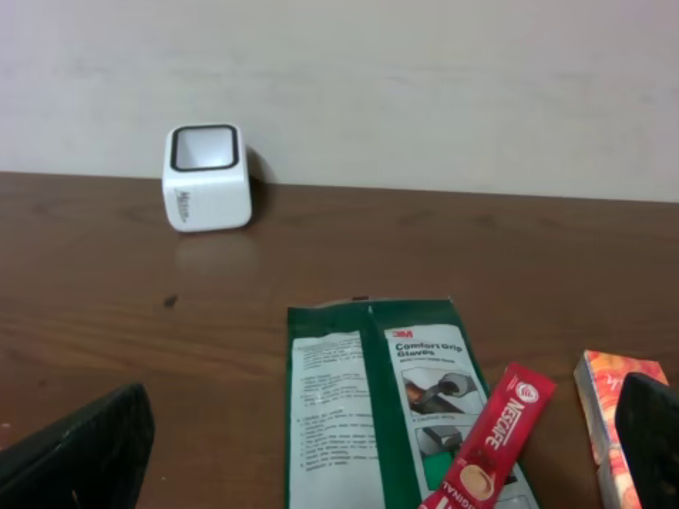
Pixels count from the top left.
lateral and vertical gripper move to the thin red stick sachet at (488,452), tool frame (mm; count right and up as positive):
[62, -137]
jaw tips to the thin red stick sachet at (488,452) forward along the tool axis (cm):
11.5
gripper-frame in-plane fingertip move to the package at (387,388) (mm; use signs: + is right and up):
[7, -136]
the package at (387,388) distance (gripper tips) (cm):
21.4
